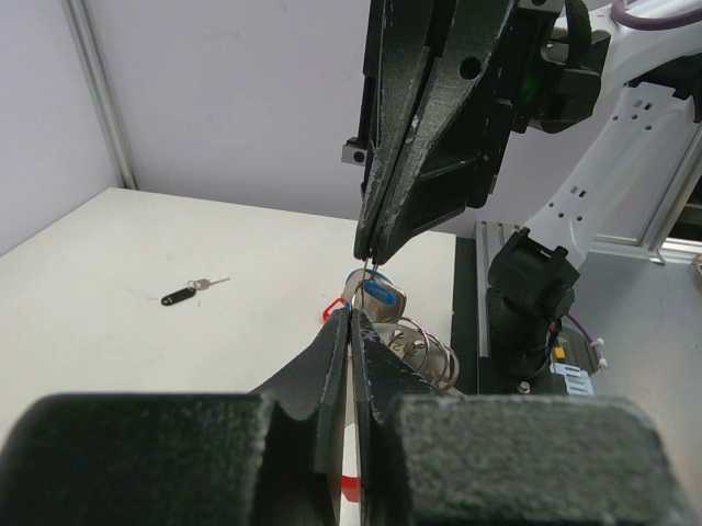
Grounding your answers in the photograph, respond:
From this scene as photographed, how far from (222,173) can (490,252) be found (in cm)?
53.9

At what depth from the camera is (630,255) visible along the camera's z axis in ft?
2.382

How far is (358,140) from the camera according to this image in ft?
0.739

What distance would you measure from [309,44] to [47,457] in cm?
76.2

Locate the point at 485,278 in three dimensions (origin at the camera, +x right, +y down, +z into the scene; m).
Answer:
(0.202, 0.014, 0.659)

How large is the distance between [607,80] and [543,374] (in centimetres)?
32.9

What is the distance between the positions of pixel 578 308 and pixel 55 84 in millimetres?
910

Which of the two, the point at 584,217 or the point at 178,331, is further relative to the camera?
the point at 178,331

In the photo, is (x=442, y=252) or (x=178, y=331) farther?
(x=442, y=252)

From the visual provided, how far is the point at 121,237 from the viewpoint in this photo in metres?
0.721

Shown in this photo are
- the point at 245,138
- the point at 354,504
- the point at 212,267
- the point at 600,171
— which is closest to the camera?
the point at 354,504

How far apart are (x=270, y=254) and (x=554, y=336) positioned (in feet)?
1.411

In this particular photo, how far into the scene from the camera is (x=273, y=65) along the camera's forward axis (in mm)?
721

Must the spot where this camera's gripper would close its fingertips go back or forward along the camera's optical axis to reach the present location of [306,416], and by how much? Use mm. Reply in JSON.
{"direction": "back", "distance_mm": 108}

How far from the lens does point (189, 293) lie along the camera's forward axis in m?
0.607

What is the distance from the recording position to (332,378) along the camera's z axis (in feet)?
0.287

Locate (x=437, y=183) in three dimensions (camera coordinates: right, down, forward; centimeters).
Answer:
(3.4, -3.5, 17.4)

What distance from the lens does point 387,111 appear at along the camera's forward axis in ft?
0.539

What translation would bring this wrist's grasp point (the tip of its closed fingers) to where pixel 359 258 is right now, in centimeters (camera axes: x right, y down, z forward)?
(0.4, -2.1, 0.8)

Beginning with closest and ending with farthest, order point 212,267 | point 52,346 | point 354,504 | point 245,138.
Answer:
point 354,504 < point 52,346 < point 212,267 < point 245,138

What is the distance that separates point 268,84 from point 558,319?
59.3 cm

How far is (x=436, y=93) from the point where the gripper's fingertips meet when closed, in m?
0.090

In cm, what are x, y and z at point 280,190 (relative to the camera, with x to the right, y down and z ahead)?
(-14.5, -15.8, 85.4)

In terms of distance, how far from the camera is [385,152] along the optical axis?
0.160 m

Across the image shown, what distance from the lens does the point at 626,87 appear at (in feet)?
1.383

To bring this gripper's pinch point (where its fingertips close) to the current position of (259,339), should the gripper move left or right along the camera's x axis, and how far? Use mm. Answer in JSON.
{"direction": "left", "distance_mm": 117}
